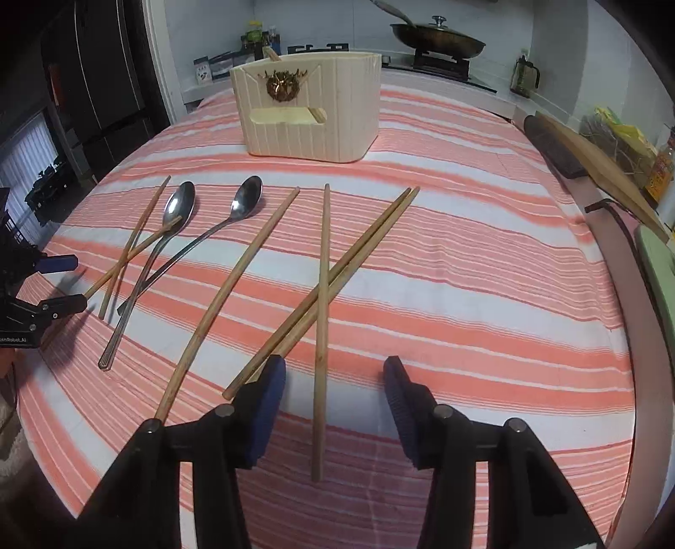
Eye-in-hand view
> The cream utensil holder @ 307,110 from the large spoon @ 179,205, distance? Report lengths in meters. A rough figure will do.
roughly 0.16 meters
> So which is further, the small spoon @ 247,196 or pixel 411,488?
the small spoon @ 247,196
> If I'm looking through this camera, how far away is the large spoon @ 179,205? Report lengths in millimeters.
roughly 218 millimeters
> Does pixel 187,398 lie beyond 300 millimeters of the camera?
nope
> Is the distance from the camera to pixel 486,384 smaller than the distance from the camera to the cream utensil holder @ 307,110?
yep
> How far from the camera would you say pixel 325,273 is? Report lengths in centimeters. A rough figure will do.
roughly 18 centimeters
